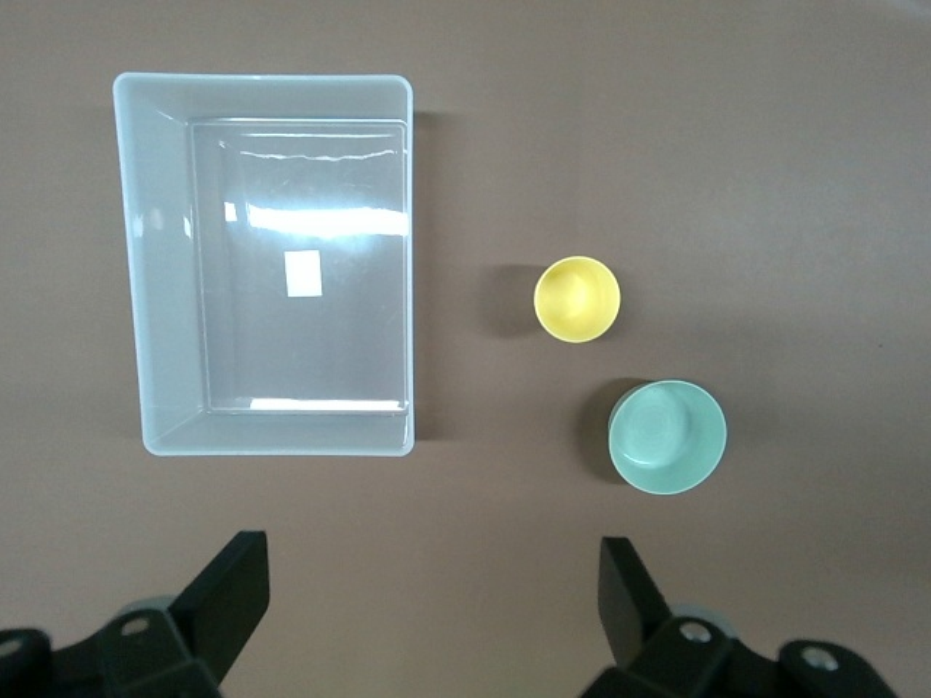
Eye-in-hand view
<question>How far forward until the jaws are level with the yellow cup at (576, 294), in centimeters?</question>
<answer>about 42.3 cm</answer>
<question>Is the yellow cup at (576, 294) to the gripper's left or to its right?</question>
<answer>right</answer>
